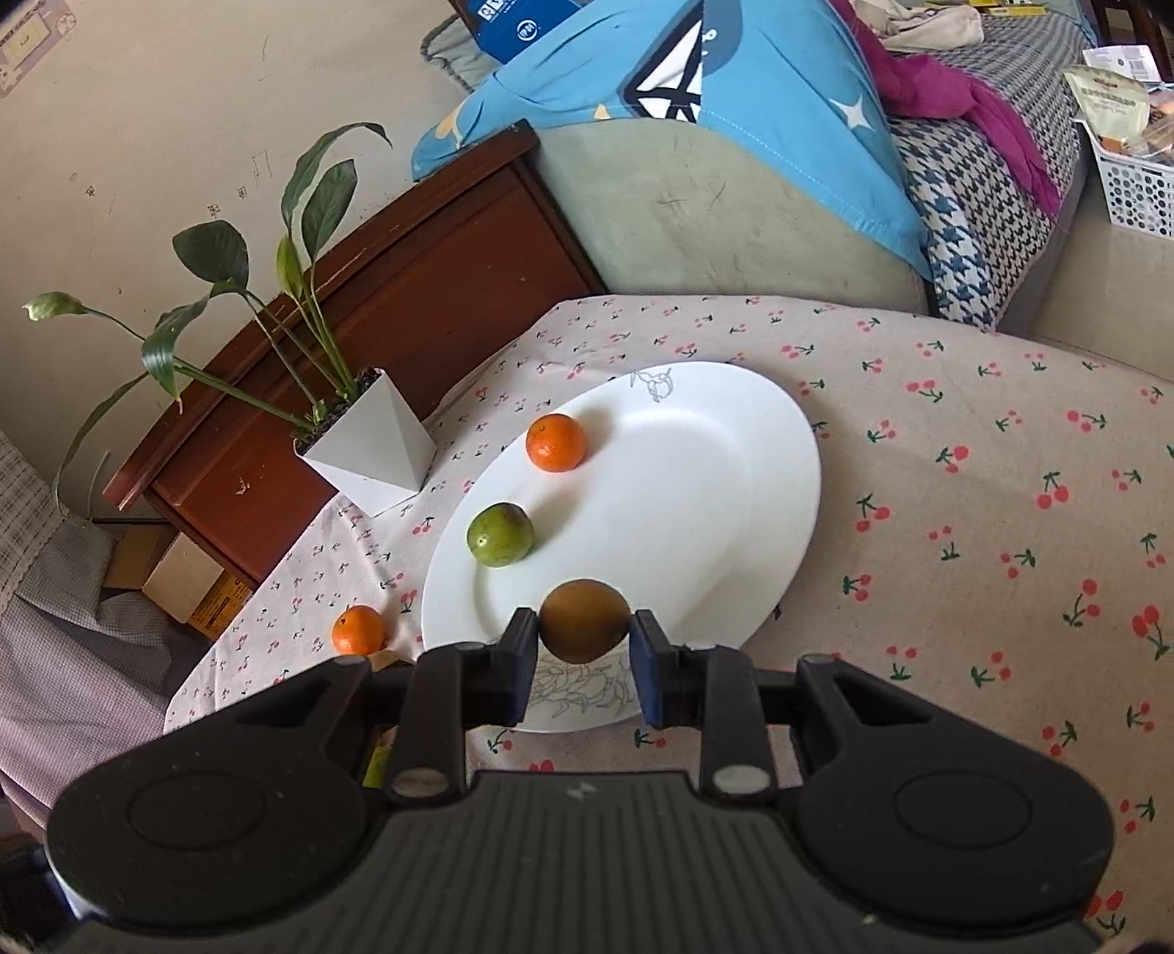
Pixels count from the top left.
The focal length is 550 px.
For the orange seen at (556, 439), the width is 0.033 meters.
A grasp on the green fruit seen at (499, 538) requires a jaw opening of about 0.032 meters.
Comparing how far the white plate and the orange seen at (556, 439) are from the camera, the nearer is the white plate.
